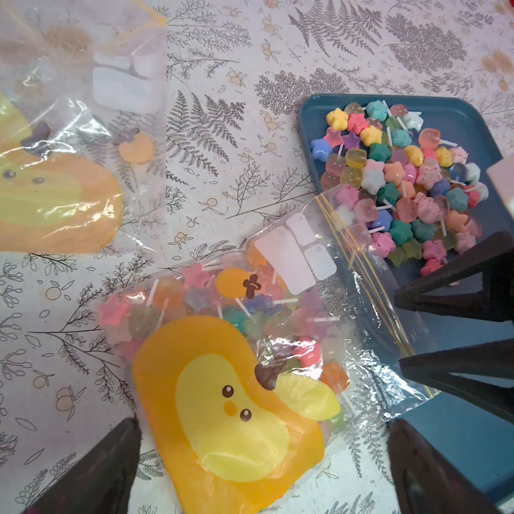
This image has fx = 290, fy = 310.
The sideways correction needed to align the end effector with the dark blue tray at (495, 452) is 0.20 metres to the right.
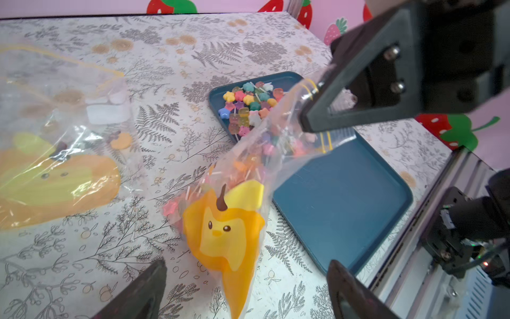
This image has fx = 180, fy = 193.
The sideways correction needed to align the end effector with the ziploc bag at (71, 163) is 0.24 metres to the left.
